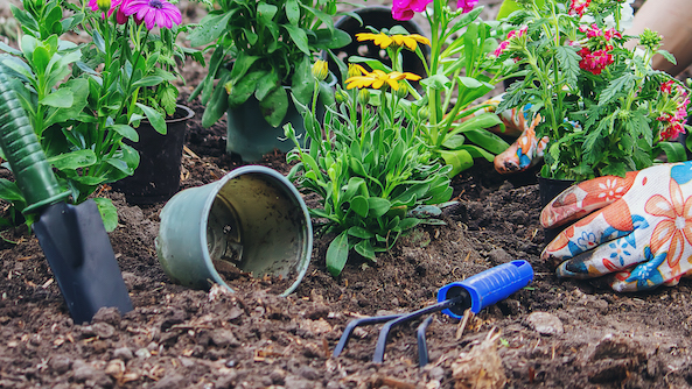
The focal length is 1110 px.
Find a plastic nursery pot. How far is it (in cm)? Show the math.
Location: (236, 231)
Endpoints: (156, 241), (309, 220)
Apparent size = sqrt((309 - 156)**2 + (241 - 220)**2) = 154 px
Real size ~ 11.8 cm
Distance = focal length * real size / apparent size = 1110 * 11.8 / 154 = 85.1 cm
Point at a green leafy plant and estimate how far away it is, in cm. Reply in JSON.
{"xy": [110, 50], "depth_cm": 83.0}
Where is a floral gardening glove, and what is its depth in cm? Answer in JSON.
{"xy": [673, 219], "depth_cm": 85.8}
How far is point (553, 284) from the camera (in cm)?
87.1
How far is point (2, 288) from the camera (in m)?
0.80
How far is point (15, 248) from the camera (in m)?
0.83
